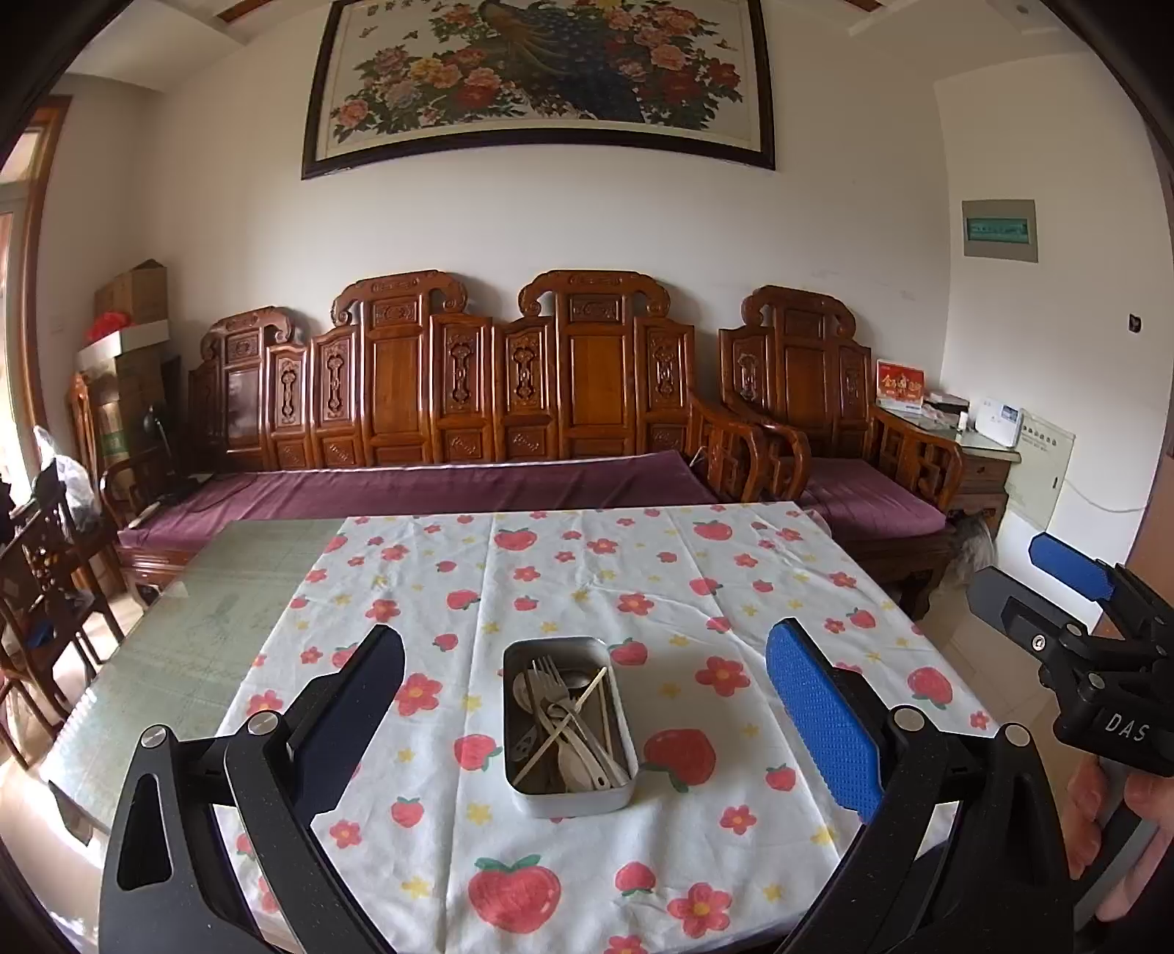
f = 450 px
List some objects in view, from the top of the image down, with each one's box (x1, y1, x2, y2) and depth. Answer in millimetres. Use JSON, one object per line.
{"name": "wooden sofa", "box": [101, 271, 768, 585], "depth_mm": 1472}
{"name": "wooden sofa", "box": [719, 285, 963, 619], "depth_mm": 1546}
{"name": "purple seat cushion", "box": [119, 451, 716, 552], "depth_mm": 1361}
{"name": "purple seat cushion", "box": [799, 458, 947, 542], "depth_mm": 1184}
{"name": "strawberry print tablecloth", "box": [222, 503, 995, 954], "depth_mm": 330}
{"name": "metal fork", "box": [534, 656, 630, 787], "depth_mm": 485}
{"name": "spoon", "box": [561, 671, 592, 692], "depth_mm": 517}
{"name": "spoon", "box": [558, 745, 596, 793], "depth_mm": 383}

